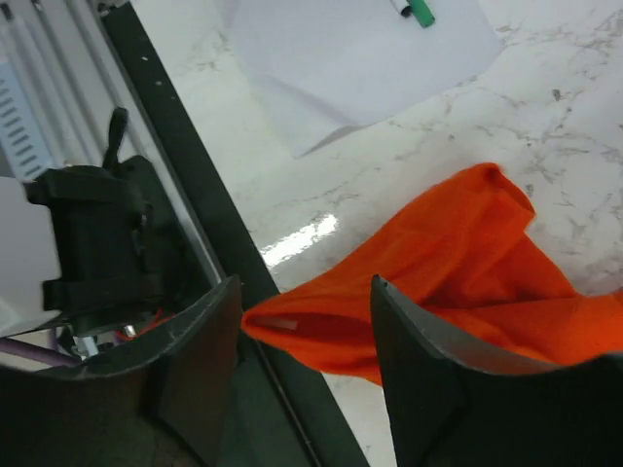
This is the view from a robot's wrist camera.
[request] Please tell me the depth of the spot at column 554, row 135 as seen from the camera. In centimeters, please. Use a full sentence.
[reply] The spot at column 554, row 135 lies at roughly 30.8 centimeters from the camera.
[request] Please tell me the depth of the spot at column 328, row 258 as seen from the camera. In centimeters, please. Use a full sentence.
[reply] The spot at column 328, row 258 lies at roughly 31.3 centimeters from the camera.
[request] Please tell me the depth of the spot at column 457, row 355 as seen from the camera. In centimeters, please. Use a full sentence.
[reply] The spot at column 457, row 355 lies at roughly 7.6 centimeters from the camera.
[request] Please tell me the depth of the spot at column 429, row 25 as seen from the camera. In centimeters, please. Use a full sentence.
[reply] The spot at column 429, row 25 lies at roughly 33.0 centimeters from the camera.
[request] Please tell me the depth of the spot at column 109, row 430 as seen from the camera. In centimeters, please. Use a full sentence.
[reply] The spot at column 109, row 430 lies at roughly 5.6 centimeters from the camera.
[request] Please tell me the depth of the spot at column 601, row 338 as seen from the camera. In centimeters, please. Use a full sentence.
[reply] The spot at column 601, row 338 lies at roughly 25.4 centimeters from the camera.
